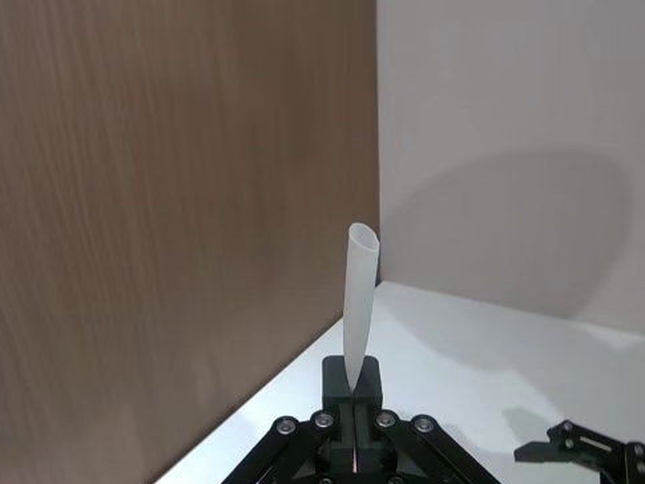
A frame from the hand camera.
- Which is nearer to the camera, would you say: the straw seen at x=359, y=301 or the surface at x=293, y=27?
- The straw seen at x=359, y=301
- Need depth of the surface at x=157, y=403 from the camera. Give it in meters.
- 0.49 meters
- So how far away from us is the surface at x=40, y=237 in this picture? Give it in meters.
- 0.37 meters
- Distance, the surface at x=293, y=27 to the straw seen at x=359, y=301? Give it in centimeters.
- 47 centimeters
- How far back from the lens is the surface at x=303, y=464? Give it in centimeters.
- 15 centimeters
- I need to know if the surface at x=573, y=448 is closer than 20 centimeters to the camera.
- No
